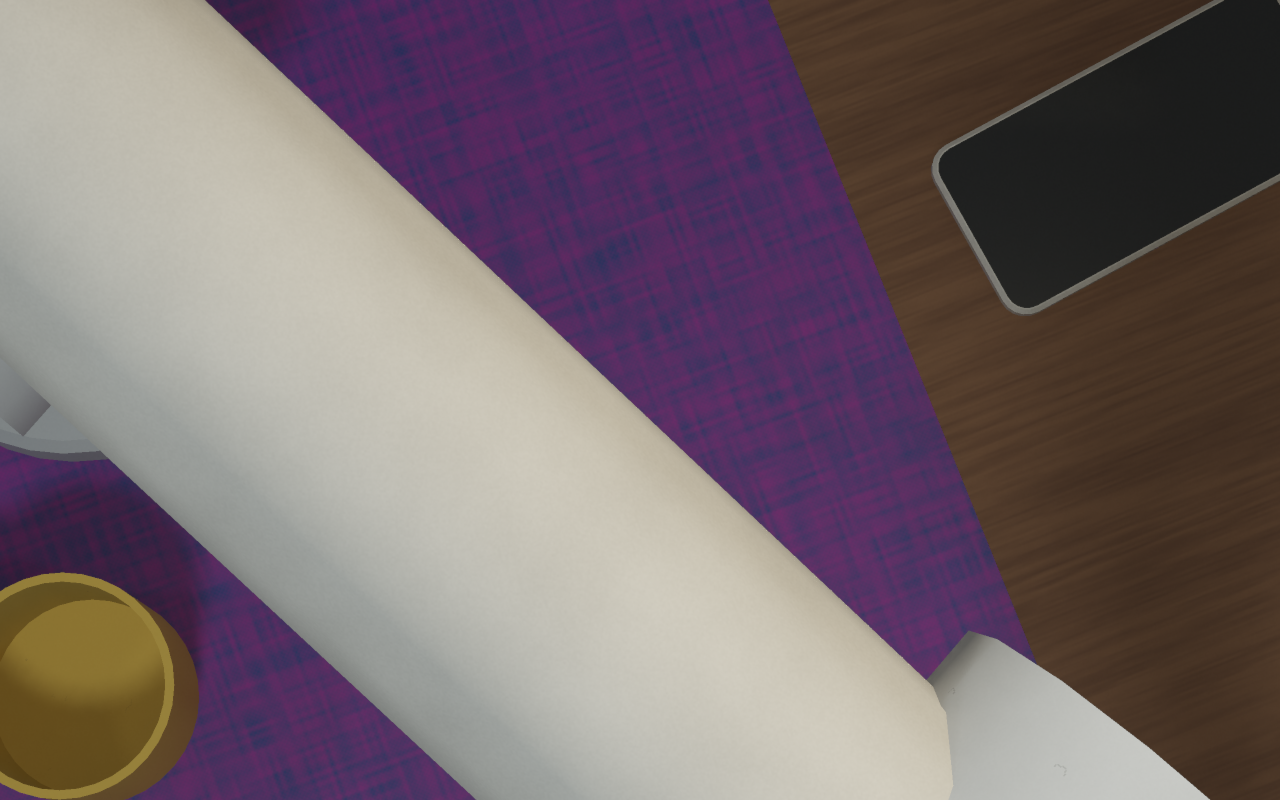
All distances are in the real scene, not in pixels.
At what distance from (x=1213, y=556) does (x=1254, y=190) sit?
0.432 feet

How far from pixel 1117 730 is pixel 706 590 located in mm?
84

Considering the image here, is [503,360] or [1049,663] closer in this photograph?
[503,360]

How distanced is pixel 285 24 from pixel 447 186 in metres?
0.083

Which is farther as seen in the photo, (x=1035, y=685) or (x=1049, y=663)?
(x=1049, y=663)

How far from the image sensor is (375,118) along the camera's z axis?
1494 mm

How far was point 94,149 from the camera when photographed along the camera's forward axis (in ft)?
2.583

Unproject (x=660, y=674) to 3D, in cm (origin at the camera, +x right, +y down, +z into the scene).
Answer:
(0.4, 5.3, 79.9)

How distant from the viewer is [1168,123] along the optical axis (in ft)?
4.882

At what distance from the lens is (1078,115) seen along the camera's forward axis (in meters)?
1.488

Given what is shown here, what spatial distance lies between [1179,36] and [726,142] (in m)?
0.167

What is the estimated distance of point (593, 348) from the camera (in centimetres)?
148.5

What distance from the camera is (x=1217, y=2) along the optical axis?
4.900 ft

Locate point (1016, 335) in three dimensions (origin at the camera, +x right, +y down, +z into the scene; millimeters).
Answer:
(135, -23, 1487)

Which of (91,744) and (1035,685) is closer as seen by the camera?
(1035,685)

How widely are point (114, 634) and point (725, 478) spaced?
0.731 ft

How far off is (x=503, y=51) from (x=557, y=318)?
99 mm

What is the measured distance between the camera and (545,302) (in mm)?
1487

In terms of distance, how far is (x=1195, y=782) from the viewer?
1468 mm

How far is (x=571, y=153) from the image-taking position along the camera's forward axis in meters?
1.493

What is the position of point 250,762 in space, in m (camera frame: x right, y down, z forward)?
(-0.137, 0.128, 1.466)
